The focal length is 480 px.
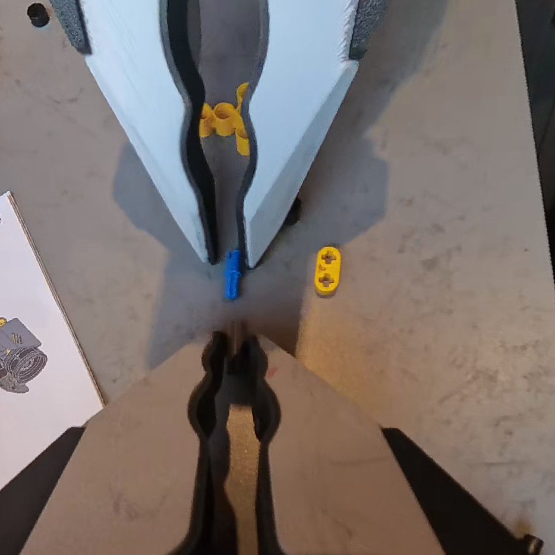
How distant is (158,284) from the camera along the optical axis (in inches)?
6.40

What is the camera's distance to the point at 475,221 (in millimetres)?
173

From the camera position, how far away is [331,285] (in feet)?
0.52

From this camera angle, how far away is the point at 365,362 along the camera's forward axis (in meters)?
0.15

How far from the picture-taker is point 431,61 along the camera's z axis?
0.20 meters

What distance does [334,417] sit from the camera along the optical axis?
0.10 metres

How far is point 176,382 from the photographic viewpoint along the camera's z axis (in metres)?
0.10

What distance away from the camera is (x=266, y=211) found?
0.15m

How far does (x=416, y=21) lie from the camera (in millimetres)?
209
